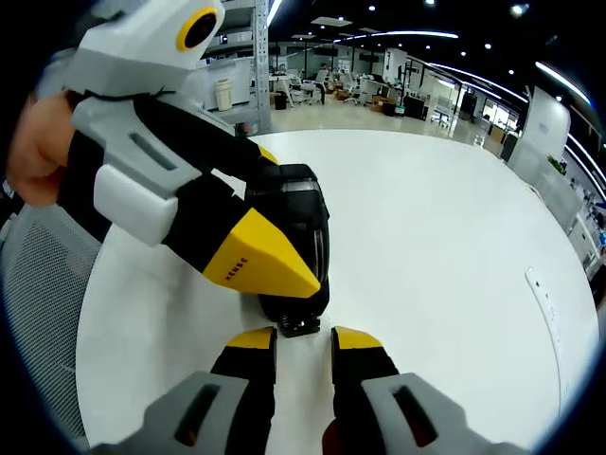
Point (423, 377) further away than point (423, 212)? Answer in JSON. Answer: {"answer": false}
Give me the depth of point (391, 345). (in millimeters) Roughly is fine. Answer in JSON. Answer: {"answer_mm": 118}
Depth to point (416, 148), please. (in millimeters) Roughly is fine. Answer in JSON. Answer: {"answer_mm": 371}
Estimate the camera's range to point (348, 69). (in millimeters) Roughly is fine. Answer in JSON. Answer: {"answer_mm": 4152}
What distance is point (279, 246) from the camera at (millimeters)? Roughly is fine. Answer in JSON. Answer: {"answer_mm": 74}
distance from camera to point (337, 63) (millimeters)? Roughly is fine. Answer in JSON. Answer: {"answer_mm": 4060}
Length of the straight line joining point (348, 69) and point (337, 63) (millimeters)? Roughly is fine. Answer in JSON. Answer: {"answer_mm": 361}
